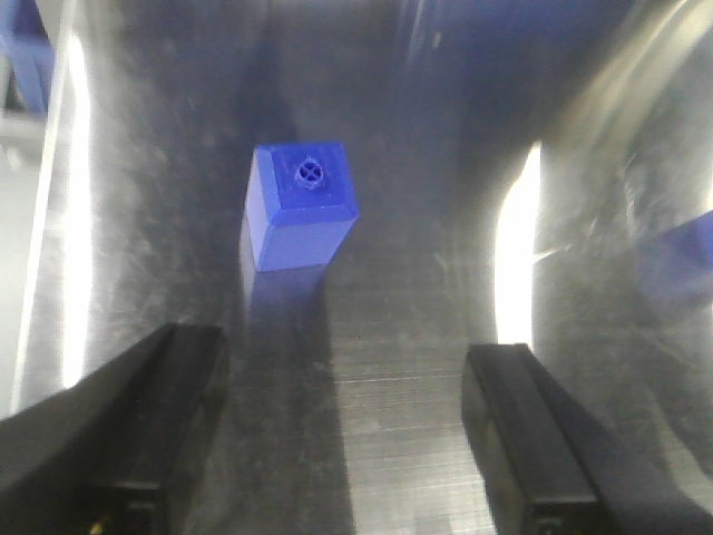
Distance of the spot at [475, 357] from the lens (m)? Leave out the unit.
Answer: 0.106
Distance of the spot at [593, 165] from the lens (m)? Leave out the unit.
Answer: 0.411
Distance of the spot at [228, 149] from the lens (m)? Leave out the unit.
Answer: 0.338
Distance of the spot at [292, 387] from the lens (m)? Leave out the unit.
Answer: 0.292
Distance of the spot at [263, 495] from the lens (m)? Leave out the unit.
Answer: 0.269
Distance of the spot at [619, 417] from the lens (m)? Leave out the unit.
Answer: 0.336
